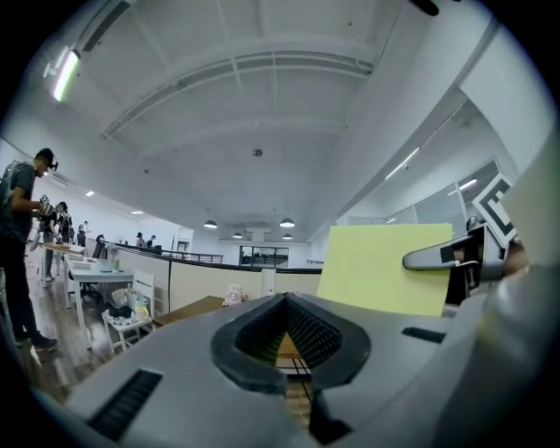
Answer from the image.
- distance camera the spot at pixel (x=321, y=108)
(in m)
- 1.78 m
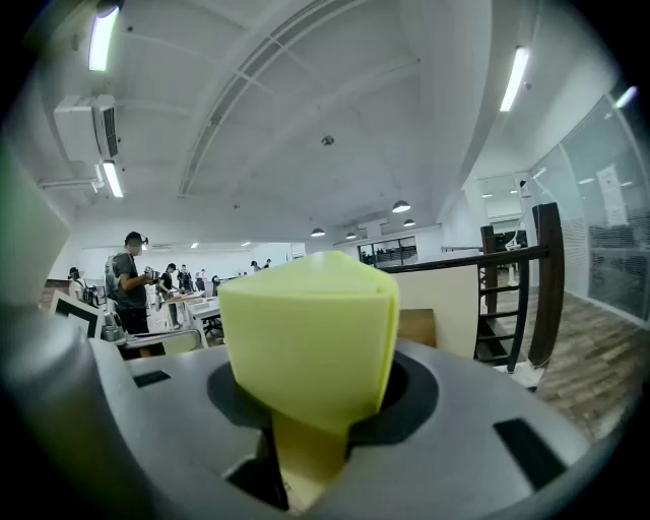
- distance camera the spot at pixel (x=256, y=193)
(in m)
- 4.24 m
